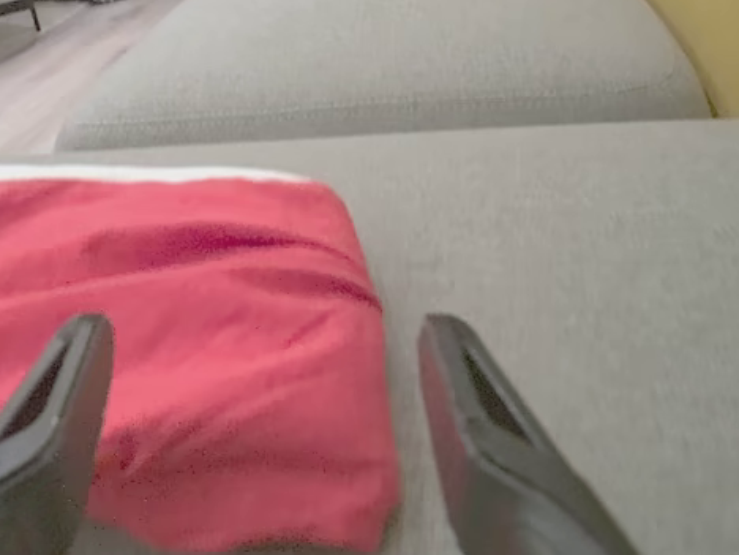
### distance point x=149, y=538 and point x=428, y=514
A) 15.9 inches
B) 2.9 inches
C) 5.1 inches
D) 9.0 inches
B

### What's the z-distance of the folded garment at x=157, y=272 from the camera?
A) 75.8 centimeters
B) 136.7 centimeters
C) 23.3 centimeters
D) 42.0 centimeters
C

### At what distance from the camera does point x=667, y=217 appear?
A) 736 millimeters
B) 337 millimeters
B

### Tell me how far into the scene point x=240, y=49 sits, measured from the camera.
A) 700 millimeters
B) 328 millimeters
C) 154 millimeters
A

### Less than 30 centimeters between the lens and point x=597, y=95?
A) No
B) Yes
A

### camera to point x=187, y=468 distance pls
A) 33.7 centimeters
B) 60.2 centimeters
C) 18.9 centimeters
C

